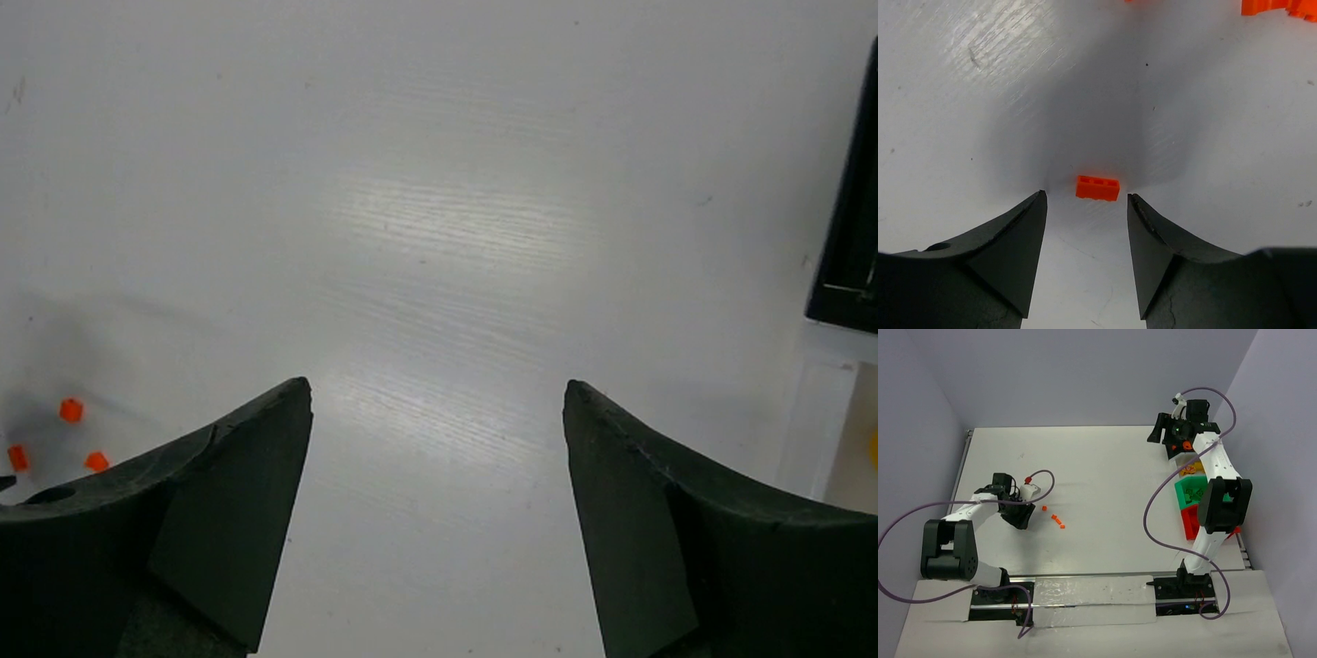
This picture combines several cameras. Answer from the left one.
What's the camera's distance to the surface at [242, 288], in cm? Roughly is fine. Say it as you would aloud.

Forty-two centimetres

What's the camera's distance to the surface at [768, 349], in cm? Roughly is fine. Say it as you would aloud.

Twenty-eight centimetres

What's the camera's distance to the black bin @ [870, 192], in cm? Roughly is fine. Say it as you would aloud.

Twenty-two centimetres

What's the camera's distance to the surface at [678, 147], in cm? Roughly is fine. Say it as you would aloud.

Twenty-nine centimetres

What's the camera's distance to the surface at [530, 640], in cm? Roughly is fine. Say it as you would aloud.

Thirty-four centimetres

